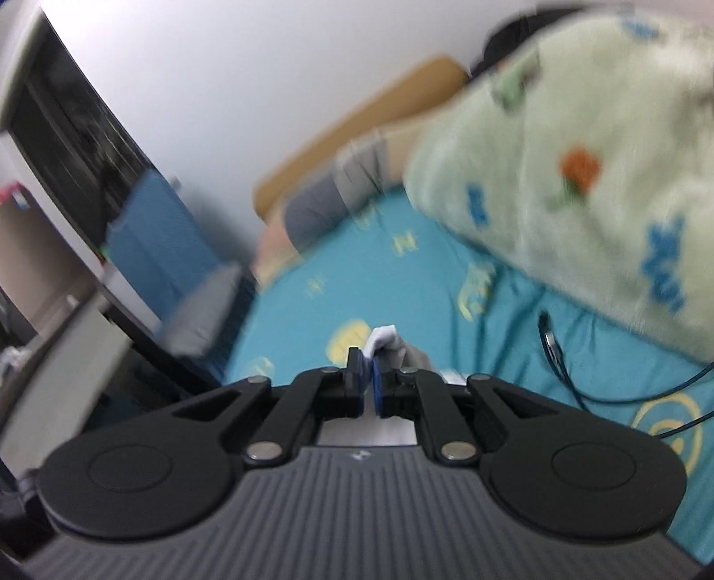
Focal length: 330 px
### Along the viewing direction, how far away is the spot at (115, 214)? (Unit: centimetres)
140.3 centimetres

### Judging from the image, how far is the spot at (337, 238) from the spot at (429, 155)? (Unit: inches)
14.9 inches

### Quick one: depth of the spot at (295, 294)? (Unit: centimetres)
67.4 centimetres

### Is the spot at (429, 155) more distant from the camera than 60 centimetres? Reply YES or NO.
NO

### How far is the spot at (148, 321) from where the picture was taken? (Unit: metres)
1.711 metres

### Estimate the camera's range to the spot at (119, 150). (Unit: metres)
1.208 metres

